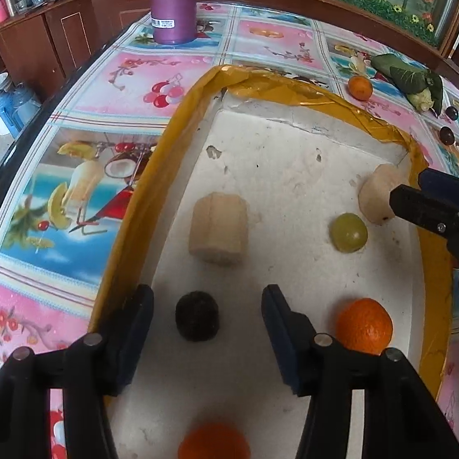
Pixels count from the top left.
Splitting the image down the middle, would the right piece hold more or less of the orange at (364, 325) than the left piece? more
After rotating the image 360 degrees, is the orange at (364, 325) on the right or left of the dark round fruit at (197, 321)? right
If you stood in front of the camera looking at it, would the green grape at (347, 232) be on your left? yes
